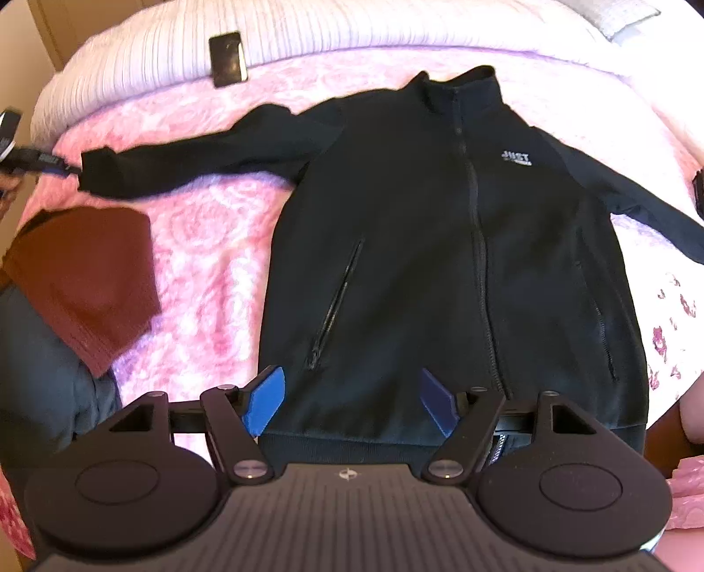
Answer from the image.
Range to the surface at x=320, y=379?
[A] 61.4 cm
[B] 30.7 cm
B

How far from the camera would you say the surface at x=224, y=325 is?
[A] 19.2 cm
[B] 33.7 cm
B

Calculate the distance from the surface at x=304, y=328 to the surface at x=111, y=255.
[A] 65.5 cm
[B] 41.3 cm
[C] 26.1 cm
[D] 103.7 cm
C

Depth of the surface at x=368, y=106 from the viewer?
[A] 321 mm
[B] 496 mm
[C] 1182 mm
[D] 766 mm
B

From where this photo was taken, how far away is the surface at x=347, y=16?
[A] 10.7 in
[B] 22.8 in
B

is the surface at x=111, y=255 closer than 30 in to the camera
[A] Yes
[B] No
A

